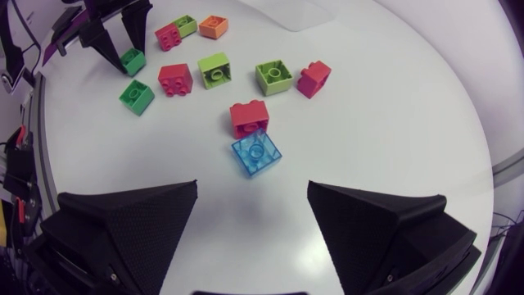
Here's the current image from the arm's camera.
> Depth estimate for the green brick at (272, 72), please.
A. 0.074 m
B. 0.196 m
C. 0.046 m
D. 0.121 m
B.
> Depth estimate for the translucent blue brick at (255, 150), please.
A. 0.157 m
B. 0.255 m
A.
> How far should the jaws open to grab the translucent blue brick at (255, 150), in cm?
3.1 cm
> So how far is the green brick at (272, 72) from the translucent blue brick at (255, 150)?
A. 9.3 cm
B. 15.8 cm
A.
